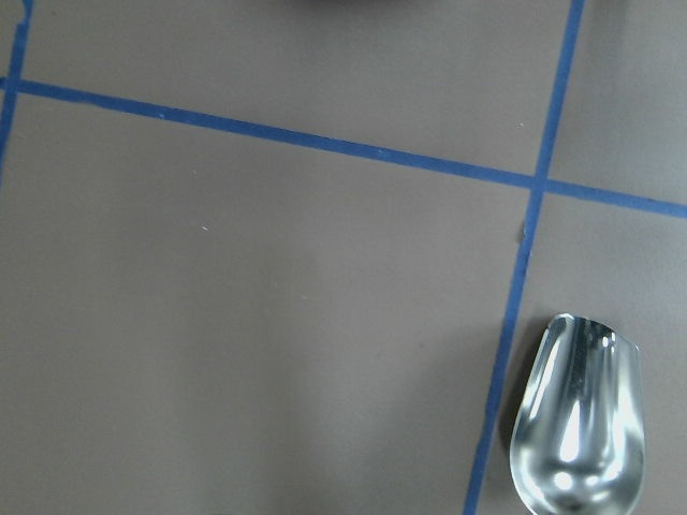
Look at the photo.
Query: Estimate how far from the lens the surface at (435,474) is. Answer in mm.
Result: 383 mm
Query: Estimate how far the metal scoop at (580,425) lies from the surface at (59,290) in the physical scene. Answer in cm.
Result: 39.8 cm
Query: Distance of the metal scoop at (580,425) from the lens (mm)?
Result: 362 mm
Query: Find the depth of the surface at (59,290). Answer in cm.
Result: 37.1 cm
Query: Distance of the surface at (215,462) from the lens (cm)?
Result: 38.0 cm
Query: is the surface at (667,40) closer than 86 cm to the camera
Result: Yes
